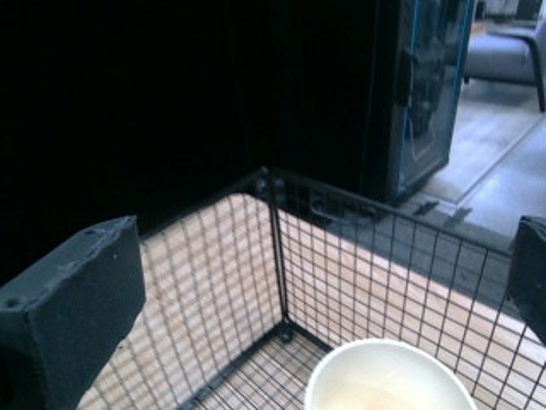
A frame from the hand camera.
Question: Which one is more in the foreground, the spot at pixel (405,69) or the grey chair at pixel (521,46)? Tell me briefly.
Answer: It looks like the spot at pixel (405,69) is nearer.

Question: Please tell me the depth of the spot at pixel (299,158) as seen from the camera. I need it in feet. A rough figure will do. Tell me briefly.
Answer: 5 feet, roughly.

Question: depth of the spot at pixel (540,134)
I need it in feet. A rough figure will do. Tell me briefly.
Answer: Roughly 7 feet.

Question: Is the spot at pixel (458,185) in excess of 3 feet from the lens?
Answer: Yep

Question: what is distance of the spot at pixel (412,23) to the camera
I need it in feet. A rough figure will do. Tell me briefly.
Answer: The camera is 4 feet from the spot at pixel (412,23).

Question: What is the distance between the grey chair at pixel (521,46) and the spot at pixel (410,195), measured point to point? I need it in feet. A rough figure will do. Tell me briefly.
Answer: I get 6 feet.

